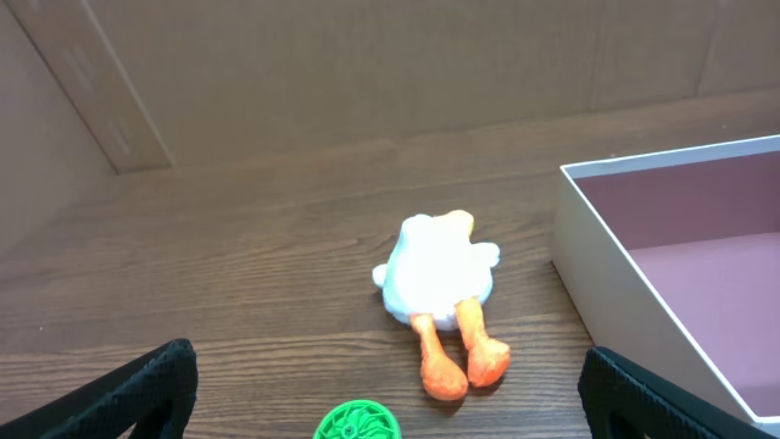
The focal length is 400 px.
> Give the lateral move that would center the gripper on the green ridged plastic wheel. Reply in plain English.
To line the gripper up with the green ridged plastic wheel, it needs to move 17 millimetres to the left.
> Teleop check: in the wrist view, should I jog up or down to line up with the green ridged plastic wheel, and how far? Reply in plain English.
Relative to where the jaws point in the wrist view, the green ridged plastic wheel is 129 millimetres down.
